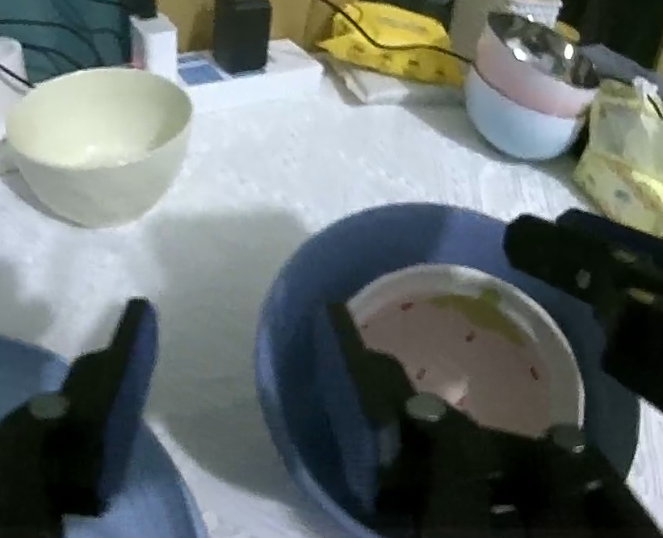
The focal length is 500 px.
deeper of the cream bowl at <102, 147> and the steel bowl at <543, 54>:
The steel bowl
camera range to the pink plate at <478, 356>:
24.2 centimeters
true distance the cream bowl at <102, 147> to the white-clothed table at <316, 171>:
16.3 centimeters
the white-clothed table at <316, 171> depth (from camera):
37.5 centimeters
the blue bowl at <300, 316> z-depth:
20.2 centimeters
